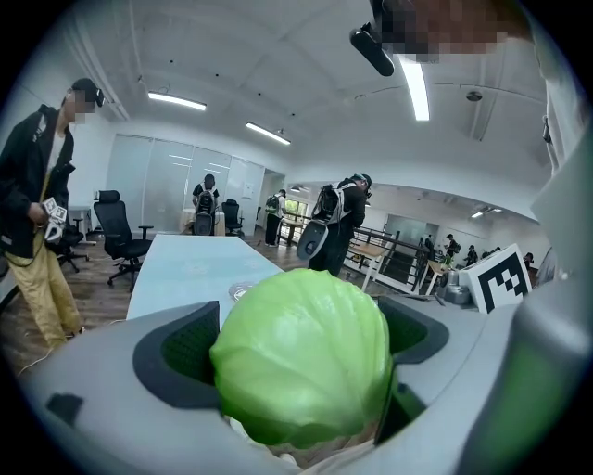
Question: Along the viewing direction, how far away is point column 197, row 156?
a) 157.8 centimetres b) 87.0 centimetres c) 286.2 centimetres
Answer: c

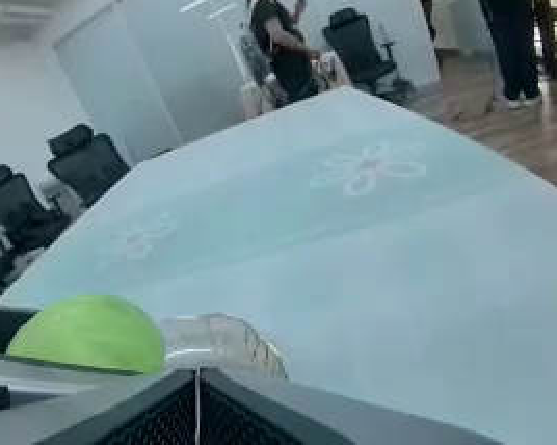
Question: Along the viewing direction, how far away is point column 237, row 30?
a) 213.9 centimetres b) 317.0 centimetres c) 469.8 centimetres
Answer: b

